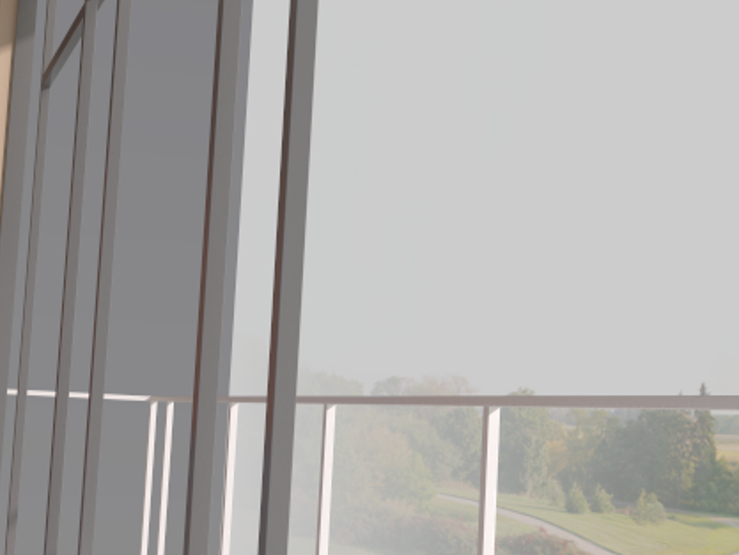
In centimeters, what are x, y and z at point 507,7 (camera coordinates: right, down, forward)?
(220, -428, 2482)

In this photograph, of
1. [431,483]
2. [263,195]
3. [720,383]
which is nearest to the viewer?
[720,383]

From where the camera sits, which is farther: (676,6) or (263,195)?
(263,195)

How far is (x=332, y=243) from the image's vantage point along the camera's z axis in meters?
25.5

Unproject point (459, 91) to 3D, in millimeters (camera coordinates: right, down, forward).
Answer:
(1446, -2972, 24985)

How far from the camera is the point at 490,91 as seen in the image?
976 inches

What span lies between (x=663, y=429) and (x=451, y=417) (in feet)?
11.0

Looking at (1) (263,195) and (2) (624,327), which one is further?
(1) (263,195)

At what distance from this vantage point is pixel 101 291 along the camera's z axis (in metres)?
4.61

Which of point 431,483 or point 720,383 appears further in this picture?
point 431,483

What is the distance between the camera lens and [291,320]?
2.57 metres

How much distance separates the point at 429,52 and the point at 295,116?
22.9m

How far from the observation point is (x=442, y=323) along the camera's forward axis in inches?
972

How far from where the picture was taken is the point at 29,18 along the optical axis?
25.5ft

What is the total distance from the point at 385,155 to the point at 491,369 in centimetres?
391

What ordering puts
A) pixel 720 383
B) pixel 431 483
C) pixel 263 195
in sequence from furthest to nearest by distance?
pixel 263 195 > pixel 431 483 > pixel 720 383

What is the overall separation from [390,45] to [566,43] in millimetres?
2952

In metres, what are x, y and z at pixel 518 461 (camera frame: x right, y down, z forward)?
(2.28, 2.81, 24.01)

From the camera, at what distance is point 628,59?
24002mm

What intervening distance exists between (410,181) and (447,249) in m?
1.28

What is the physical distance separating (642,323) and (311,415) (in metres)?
5.58

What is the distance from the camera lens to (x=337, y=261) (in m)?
25.5

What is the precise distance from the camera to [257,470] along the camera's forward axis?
84.0 ft
